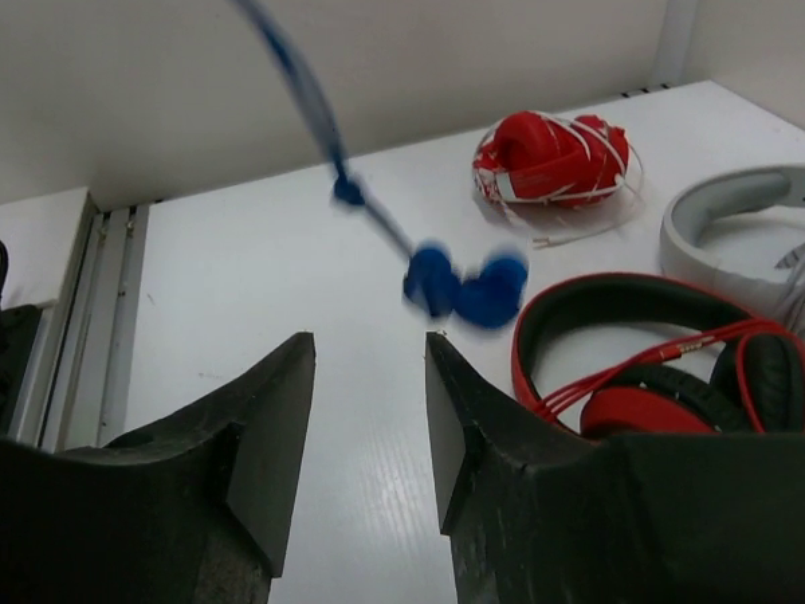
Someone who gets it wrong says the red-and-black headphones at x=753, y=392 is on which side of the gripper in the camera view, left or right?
Left
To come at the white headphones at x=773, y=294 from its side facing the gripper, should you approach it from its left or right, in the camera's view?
Left
